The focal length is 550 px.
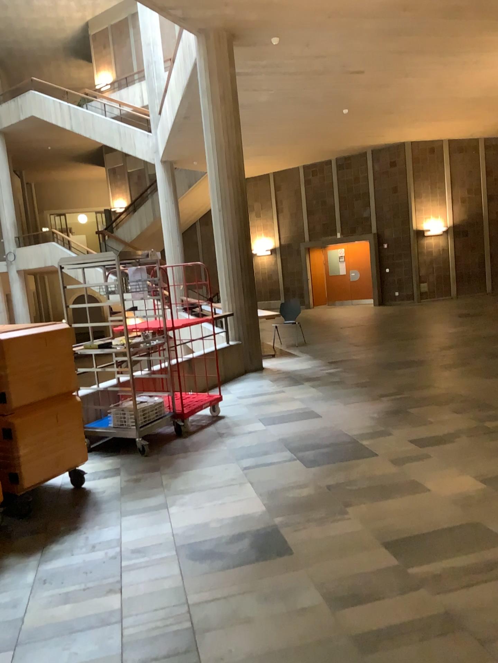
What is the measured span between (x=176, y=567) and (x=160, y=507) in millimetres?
795

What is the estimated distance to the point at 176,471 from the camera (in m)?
4.28

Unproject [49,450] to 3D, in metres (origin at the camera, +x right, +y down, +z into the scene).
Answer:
(-1.41, 0.85, 3.87)

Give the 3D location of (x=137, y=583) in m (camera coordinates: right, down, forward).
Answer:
(-0.57, 1.27, 2.77)

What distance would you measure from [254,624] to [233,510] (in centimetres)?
116

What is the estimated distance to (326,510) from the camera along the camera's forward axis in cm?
340

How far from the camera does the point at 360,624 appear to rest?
2.31 meters

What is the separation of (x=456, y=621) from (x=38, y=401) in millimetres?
2849

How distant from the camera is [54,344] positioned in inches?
154

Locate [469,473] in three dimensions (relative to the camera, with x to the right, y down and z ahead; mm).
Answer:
(1479, 974, 3721)

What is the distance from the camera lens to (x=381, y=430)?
188 inches

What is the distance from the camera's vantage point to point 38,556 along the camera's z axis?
124 inches

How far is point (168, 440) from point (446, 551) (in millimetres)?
2760

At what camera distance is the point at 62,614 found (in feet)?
8.50

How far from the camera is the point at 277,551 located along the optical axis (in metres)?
2.96

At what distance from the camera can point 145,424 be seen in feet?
16.4
